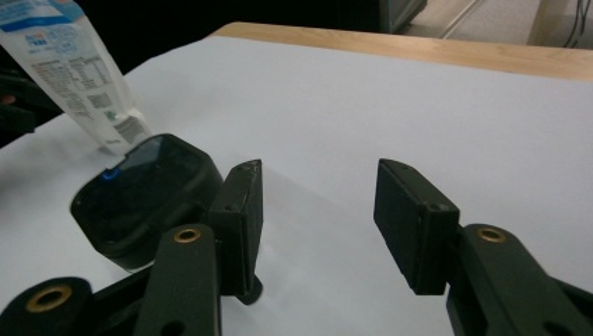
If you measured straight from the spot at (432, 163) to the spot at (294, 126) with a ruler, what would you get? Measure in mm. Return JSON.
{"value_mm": 141}

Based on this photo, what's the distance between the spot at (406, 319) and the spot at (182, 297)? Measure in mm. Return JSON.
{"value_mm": 157}

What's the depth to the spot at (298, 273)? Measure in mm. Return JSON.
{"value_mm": 206}

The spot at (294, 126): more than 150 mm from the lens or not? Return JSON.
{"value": true}

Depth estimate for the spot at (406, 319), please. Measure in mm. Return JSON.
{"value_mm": 171}

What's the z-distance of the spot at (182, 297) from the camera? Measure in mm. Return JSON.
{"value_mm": 53}

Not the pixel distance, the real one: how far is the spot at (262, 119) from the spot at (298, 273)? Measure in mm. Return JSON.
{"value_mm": 190}

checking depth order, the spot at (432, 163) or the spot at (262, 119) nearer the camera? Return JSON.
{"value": "spot at (432, 163)"}

